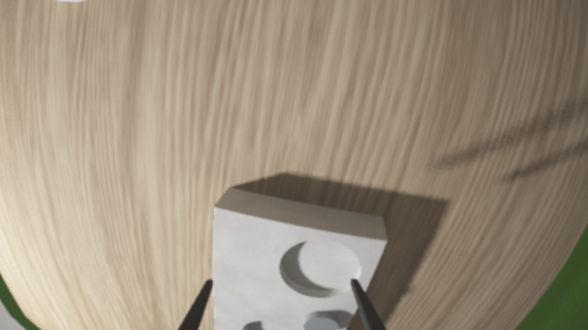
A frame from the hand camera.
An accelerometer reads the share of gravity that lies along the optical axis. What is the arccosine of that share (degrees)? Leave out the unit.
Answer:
24
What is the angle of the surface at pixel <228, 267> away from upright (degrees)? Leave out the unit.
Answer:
90
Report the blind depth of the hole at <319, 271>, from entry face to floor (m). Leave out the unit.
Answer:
0.008
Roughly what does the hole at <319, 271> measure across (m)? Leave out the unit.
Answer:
0.054
